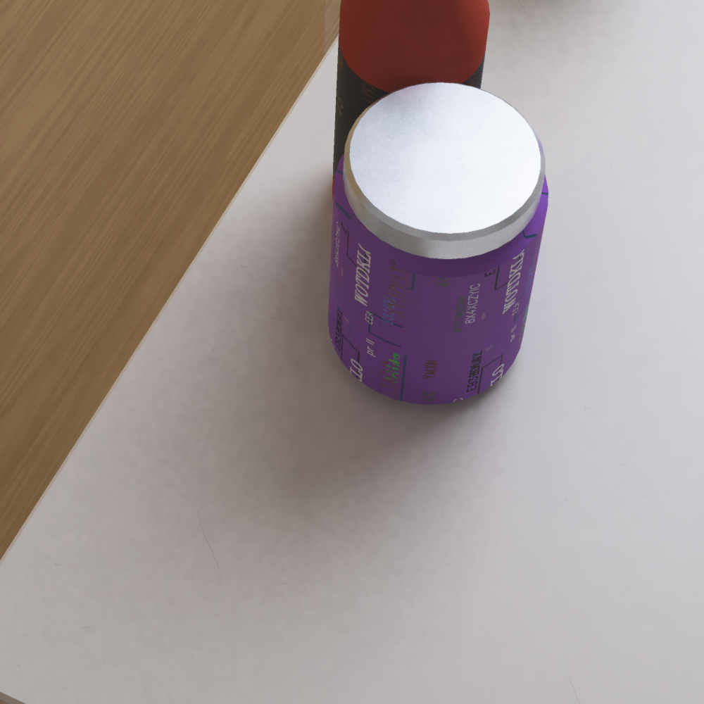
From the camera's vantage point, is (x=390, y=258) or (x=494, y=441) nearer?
(x=390, y=258)

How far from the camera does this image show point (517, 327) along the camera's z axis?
80.1 centimetres

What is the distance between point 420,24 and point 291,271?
5.54 inches

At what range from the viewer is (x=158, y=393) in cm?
82.0

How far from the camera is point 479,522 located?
2.602ft

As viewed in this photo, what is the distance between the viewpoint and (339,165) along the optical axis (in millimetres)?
766

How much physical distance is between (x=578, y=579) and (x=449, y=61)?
203 millimetres

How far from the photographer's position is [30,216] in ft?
4.720

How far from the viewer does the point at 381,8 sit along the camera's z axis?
2.490ft

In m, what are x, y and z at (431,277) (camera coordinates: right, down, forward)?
(0.029, -0.027, 0.741)

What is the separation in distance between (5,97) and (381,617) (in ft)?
2.156

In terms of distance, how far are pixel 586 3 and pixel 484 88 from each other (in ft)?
0.236

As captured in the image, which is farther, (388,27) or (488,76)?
(488,76)

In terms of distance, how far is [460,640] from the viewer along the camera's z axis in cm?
76.5

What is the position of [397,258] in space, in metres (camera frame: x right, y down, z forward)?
(0.017, -0.034, 0.741)

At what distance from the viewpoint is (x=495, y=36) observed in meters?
0.930

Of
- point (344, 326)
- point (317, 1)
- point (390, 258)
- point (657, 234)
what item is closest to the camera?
point (390, 258)
